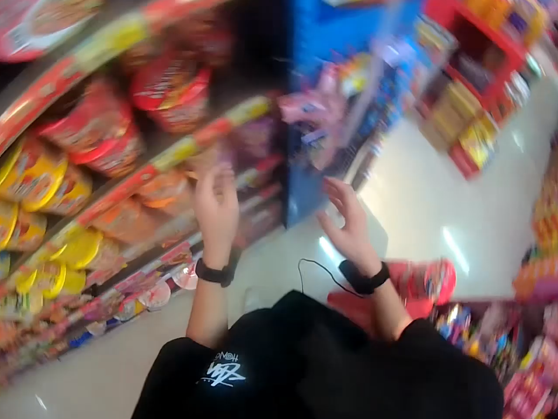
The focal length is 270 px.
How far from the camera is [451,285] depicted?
70.7 cm

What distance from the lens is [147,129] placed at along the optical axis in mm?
486

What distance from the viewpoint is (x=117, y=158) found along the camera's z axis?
37.7cm

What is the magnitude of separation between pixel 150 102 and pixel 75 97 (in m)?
0.13

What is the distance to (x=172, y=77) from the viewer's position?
0.37 m

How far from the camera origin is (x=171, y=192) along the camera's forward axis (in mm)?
588

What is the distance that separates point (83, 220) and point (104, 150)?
180 millimetres

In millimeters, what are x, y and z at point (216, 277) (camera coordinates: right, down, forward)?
(-92, 102, 385)

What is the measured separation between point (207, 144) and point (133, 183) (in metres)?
0.17

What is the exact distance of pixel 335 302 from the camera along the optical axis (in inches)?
57.87

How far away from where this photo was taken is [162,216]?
0.66 m

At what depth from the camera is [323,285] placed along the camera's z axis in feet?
4.62

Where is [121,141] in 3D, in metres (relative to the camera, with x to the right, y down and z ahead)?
(-0.247, -0.108, 0.362)

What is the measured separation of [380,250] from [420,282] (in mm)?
663

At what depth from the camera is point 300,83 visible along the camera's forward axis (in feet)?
1.42

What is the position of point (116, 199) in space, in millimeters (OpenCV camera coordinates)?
(-310, -18, 447)
